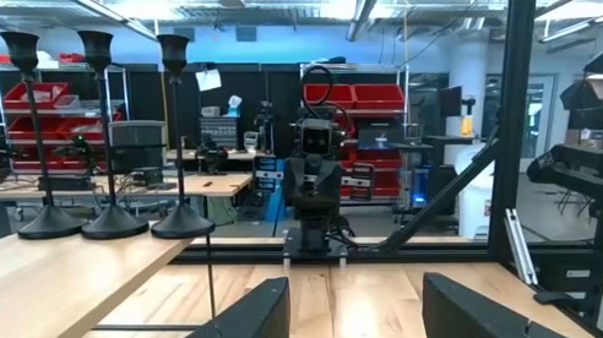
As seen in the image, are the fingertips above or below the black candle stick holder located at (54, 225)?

Below.

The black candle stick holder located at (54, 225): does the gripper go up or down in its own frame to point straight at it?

Down.

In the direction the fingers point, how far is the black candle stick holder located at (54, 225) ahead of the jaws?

0.296 m.

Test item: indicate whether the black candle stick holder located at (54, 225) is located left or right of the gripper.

Left.

